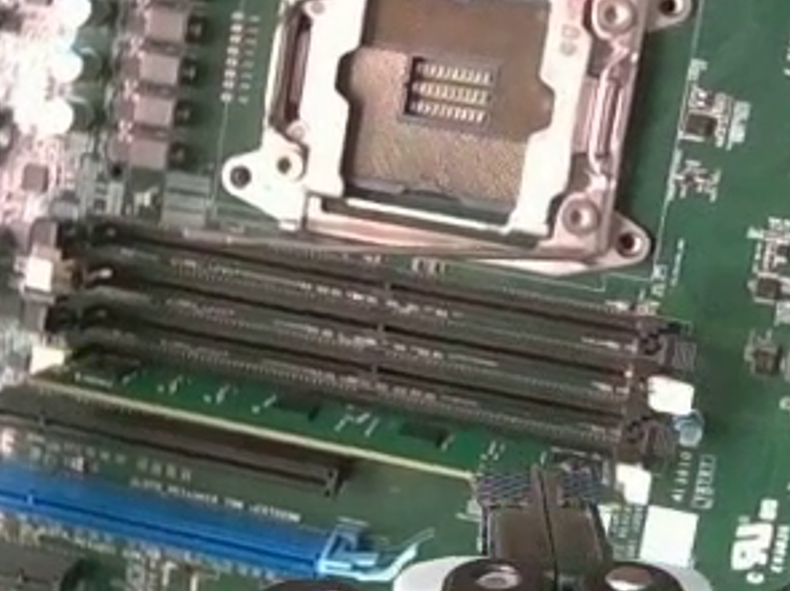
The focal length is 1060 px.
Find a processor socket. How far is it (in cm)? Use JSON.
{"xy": [456, 65], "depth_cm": 24.8}
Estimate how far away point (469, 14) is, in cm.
24.7
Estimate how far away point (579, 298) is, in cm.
24.9
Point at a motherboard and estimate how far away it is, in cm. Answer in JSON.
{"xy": [365, 137], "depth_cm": 25.1}
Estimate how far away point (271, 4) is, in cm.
25.6
